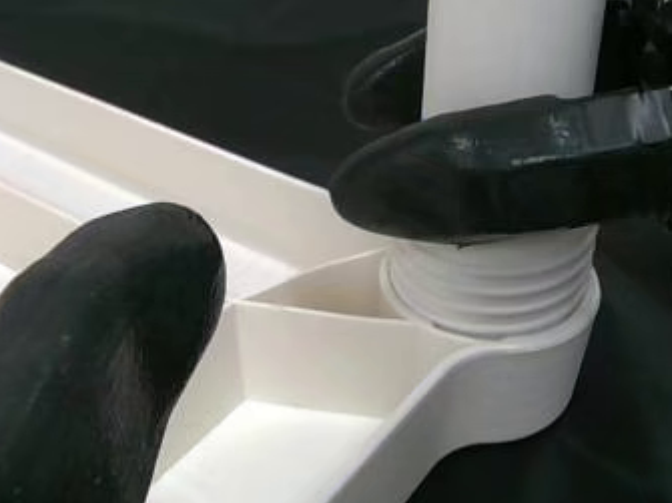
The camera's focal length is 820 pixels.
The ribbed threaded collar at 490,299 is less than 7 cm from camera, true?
No.

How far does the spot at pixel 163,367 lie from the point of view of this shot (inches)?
3.3 in.

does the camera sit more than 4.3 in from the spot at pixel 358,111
Yes.

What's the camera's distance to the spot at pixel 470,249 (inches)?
6.7 in.

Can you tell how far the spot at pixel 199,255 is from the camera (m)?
0.094 m.

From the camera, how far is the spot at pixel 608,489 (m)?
0.197 m.

